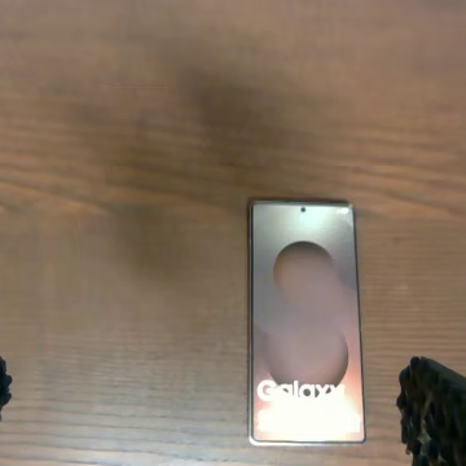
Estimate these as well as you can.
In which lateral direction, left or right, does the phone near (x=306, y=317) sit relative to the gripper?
Right
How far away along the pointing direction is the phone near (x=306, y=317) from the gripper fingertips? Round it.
6 inches
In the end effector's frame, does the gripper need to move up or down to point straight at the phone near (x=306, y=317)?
Down
